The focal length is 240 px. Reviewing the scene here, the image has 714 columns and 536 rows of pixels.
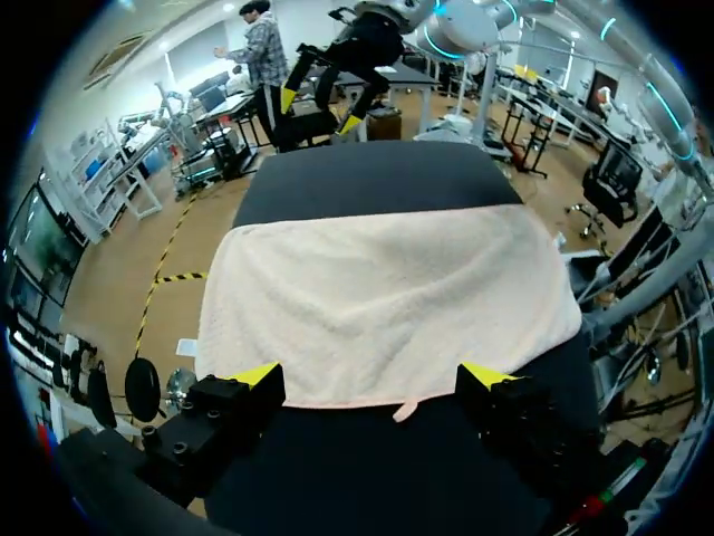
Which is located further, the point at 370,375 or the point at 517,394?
the point at 370,375

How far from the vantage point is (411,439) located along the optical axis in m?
0.24

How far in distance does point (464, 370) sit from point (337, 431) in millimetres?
230

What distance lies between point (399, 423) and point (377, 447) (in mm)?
42

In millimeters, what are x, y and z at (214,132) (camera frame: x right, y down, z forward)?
(-1581, -1509, 1750)

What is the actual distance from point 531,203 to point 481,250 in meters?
1.72

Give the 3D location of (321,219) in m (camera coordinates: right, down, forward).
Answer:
(-0.085, -0.110, 0.439)

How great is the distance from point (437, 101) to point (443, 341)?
396.3 cm

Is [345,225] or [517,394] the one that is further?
[345,225]

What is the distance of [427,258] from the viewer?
0.38m

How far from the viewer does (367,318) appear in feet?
1.09

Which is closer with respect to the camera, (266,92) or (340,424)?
(340,424)

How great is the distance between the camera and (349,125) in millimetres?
277

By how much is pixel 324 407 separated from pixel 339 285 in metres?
0.18

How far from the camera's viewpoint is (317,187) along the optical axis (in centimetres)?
50.0

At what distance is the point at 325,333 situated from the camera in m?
0.32

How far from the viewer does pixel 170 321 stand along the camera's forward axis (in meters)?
1.11

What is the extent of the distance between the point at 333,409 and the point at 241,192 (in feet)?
6.33

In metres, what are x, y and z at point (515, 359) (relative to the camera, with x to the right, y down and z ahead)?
(0.221, 0.121, 0.283)

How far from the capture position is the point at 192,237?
1.47 m

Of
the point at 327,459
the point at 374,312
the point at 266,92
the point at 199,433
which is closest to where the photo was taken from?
the point at 199,433

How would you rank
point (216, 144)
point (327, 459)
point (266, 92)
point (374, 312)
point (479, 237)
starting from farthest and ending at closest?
point (216, 144) > point (266, 92) > point (479, 237) > point (374, 312) > point (327, 459)

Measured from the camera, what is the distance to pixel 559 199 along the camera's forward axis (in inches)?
62.64
